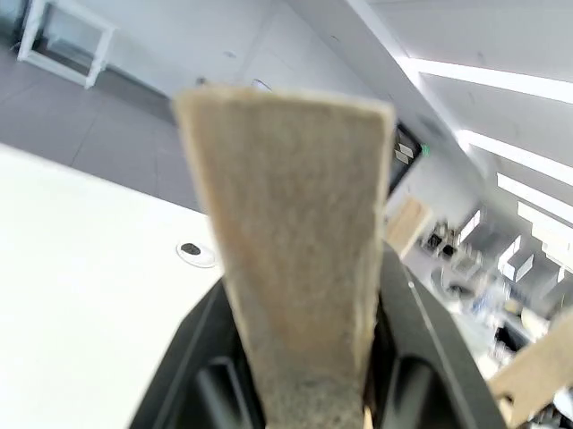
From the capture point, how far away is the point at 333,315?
5.5 centimetres

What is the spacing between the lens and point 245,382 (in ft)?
0.184

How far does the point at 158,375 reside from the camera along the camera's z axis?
2.05 inches

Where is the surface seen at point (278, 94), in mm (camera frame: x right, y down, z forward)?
(-3, -23, 46)

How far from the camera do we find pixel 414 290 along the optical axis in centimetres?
6.1

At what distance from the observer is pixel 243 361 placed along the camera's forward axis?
5.6 centimetres

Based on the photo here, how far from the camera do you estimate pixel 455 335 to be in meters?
0.054

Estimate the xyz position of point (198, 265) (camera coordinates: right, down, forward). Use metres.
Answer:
(-0.159, 0.060, 0.435)

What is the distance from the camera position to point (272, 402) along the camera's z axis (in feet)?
0.198

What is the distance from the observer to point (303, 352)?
0.057 metres

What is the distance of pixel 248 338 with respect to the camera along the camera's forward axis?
5.6 centimetres

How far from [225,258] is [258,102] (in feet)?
0.097

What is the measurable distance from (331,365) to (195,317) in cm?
3.1

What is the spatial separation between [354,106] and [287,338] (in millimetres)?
47

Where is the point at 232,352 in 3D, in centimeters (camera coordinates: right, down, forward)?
(-1.3, 2.5, 5.3)

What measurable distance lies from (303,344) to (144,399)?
31 mm
